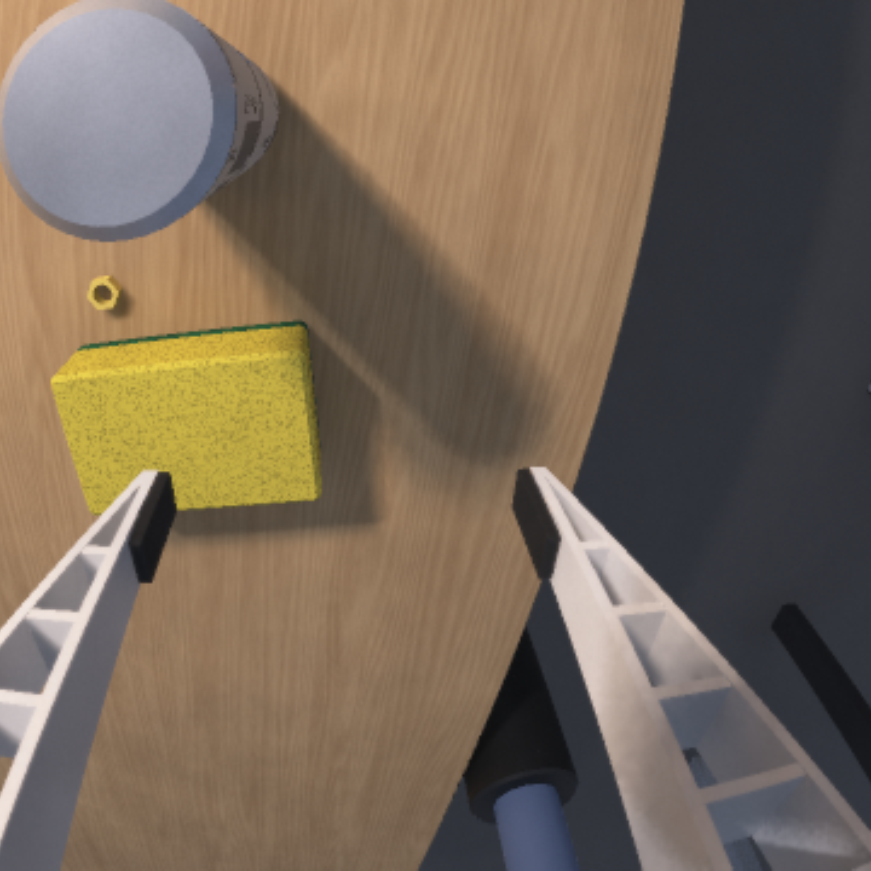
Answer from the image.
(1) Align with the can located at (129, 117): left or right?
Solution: left
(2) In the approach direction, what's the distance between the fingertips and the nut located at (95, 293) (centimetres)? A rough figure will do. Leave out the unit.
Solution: 16
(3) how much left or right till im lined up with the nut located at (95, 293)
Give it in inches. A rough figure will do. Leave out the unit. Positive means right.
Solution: -4
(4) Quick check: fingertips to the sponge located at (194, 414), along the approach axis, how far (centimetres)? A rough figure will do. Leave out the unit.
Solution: 13
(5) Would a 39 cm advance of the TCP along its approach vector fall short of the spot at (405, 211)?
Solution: no
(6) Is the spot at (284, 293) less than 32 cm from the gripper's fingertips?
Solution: yes
